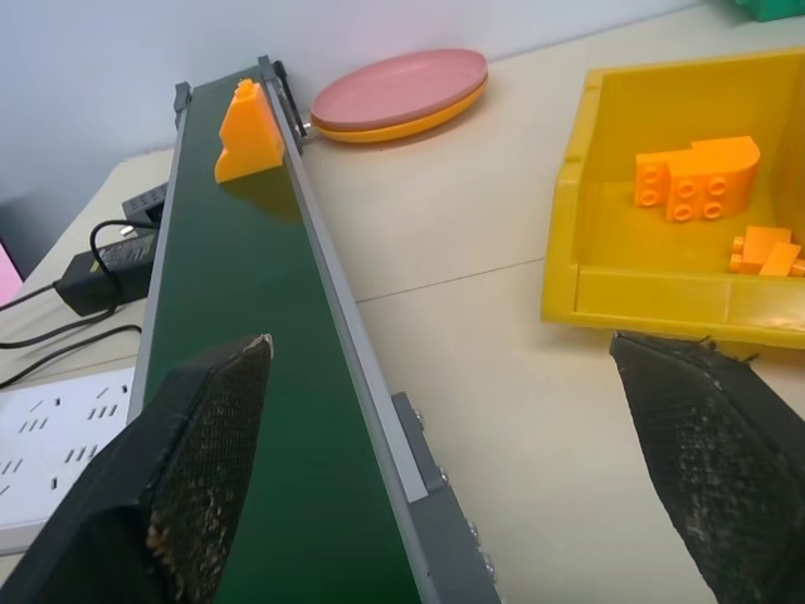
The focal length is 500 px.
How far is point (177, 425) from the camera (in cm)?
6.5
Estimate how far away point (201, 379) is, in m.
0.074
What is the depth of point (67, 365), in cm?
36.7
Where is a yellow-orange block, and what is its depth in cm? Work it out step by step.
Position in the image: (253, 141)
Endpoints: (249, 79), (249, 174)
Size in pixels = 174 - 79 = 95 px
Physical size ~ 6.6 cm
Depth = focal length * physical size / size in pixels = 500 * 6.6 / 95 = 34.7 cm
